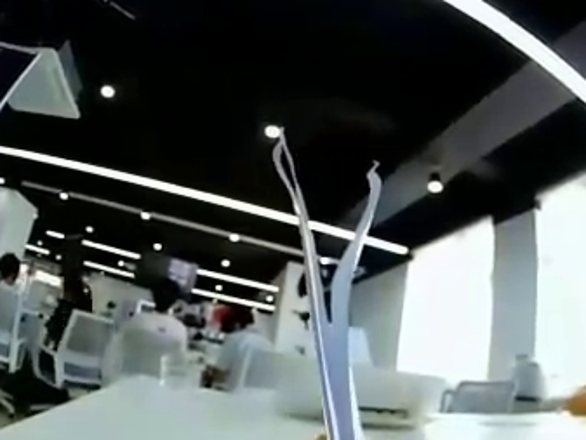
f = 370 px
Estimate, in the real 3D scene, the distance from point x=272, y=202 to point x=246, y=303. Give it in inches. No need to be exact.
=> 76 in
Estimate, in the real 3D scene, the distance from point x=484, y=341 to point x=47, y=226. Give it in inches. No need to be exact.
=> 293 in
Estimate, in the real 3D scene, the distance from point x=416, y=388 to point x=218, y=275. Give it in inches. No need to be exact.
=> 210 in
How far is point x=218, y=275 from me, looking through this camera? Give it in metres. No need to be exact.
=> 5.92 m
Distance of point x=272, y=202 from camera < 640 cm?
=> yes
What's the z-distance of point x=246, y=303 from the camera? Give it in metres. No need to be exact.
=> 5.89 m
